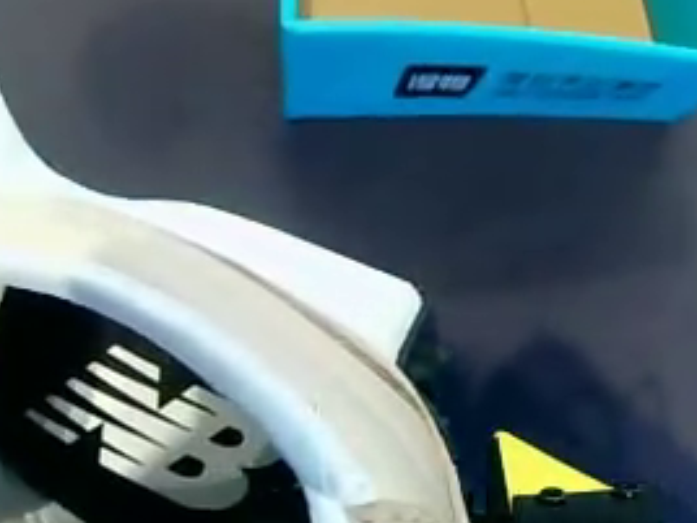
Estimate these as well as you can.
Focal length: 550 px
Can you tell me which is farther away, the point at (157, 165) or the point at (170, 334)?
A. the point at (157, 165)
B. the point at (170, 334)
A.
Can you tell me which is farther away, the point at (547, 120) or the point at (115, 277)?
A. the point at (115, 277)
B. the point at (547, 120)
B.
Please tell me the depth of the point at (677, 253) as seen from the camera.
A. 141.2 cm
B. 24.6 cm
C. 44.1 cm
D. 78.9 cm
C.
For the log: distance between the point at (547, 120) and the point at (609, 365)?
A. 15.6 cm
B. 22.1 cm
B.
Depth estimate for the point at (609, 365), please.
A. 42.4 cm
B. 11.2 cm
C. 21.8 cm
D. 5.8 cm
A.
The point at (542, 430) — depth?
A. 83.8 cm
B. 41.4 cm
C. 20.4 cm
B.
